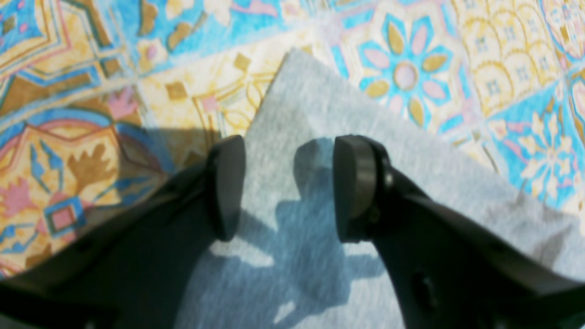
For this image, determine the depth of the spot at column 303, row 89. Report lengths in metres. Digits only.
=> 0.127
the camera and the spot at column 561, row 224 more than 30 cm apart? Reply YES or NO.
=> NO
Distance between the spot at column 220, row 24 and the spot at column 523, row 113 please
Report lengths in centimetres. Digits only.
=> 19.4
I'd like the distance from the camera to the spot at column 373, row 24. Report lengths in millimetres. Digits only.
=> 136
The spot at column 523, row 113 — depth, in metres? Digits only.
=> 0.162
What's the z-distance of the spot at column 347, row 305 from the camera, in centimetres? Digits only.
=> 13.0
